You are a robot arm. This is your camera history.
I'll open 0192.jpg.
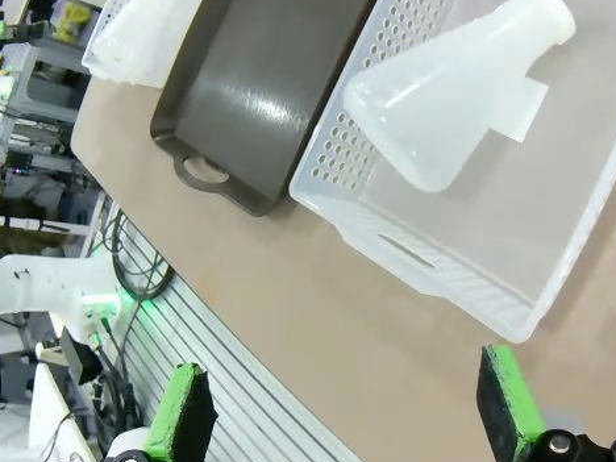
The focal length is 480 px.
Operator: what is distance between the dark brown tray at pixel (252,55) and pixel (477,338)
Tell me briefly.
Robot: Around 15.8 inches, point to point.
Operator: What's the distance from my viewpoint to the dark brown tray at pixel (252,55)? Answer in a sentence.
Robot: Its depth is about 21.2 inches.
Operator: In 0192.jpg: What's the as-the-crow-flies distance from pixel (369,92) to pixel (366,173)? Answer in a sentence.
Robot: It's about 4.3 inches.
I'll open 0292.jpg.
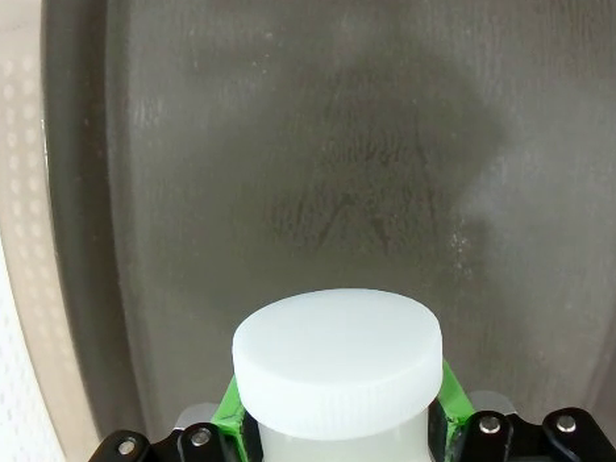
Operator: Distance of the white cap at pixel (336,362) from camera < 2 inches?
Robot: No
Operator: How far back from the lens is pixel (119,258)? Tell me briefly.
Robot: Somewhere near 8.3 inches.
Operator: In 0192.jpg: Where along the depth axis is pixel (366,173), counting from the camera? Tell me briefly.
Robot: Close to 16.4 inches.
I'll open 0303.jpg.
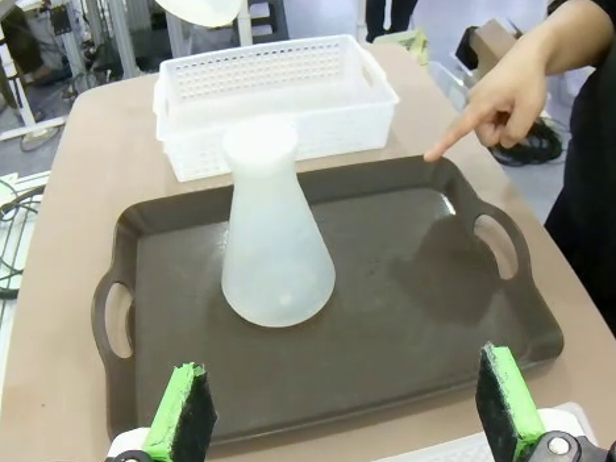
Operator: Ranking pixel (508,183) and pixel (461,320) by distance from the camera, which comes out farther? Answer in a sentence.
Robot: That's pixel (508,183).
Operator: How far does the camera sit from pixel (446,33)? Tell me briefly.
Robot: Close to 113.2 inches.
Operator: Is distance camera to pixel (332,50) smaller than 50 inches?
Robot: Yes
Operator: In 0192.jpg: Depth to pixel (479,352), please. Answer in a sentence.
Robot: It's about 13.4 inches away.
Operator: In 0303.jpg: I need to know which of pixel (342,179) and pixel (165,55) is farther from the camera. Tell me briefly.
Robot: Pixel (165,55), by depth.
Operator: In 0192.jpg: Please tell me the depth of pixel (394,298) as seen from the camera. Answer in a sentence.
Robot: Pixel (394,298) sits about 15.5 inches away.
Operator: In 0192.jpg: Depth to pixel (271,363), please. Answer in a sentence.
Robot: It's 18.5 inches away.
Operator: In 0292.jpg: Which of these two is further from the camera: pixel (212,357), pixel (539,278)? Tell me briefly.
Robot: Farther: pixel (212,357)
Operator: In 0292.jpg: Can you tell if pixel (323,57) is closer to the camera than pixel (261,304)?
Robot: Yes
